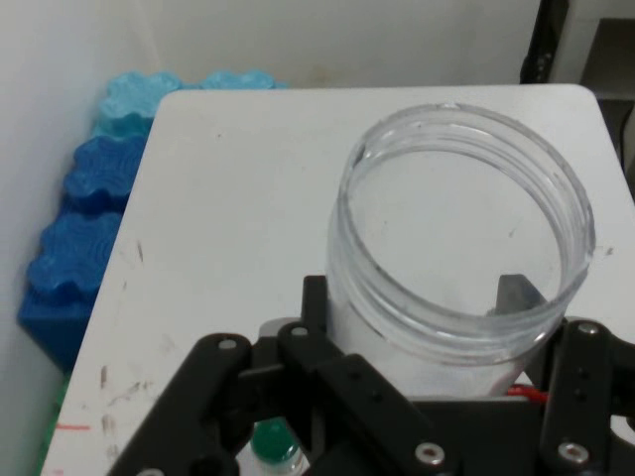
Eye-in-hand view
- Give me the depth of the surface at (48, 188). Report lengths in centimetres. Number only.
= 81.1
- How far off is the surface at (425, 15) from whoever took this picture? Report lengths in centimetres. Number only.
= 114.4
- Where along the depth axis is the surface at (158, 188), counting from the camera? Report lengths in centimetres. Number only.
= 74.6
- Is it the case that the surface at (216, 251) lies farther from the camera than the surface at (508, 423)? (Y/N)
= Y
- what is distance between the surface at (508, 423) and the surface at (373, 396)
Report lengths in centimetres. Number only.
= 2.6
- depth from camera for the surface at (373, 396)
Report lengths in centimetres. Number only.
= 11.2
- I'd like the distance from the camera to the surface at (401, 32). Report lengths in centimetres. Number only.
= 117.2
